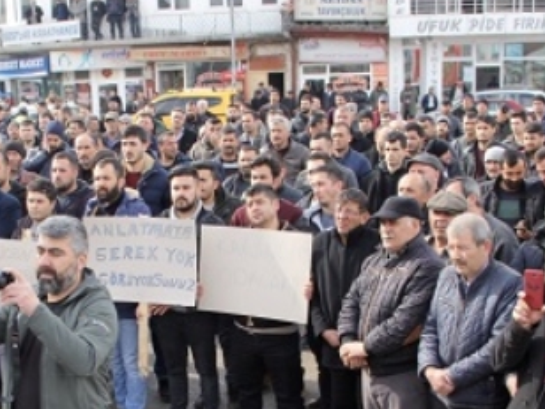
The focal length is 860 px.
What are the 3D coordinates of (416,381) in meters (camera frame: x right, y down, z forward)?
(0.78, 0.97, 4.78)

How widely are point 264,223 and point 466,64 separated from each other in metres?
28.2

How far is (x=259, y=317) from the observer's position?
578 centimetres

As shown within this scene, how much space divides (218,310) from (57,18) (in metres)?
29.8

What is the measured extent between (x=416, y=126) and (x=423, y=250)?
4.73m

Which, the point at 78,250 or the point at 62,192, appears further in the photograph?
the point at 62,192

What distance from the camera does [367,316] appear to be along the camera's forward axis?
486 cm

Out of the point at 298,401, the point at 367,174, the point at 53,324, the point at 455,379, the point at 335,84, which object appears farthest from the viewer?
the point at 335,84

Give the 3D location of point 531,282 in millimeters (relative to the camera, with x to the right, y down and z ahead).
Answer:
(1103, 336, 3803)

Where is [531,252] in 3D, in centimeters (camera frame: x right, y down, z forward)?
(155, 29, 536)

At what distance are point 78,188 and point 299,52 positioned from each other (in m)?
25.8

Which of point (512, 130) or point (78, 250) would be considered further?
point (512, 130)

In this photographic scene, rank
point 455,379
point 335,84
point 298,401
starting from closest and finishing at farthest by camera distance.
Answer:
point 455,379, point 298,401, point 335,84

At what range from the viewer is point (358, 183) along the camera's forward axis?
342 inches

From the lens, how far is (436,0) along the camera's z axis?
31.9 metres

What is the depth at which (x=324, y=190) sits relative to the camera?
20.3 feet

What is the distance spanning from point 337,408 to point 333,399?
0.18m

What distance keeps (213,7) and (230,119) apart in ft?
62.0

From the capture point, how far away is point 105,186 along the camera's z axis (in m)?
6.30

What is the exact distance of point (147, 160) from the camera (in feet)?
25.8

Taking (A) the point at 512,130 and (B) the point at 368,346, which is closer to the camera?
(B) the point at 368,346

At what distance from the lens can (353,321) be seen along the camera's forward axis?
4999mm

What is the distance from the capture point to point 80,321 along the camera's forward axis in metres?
3.63
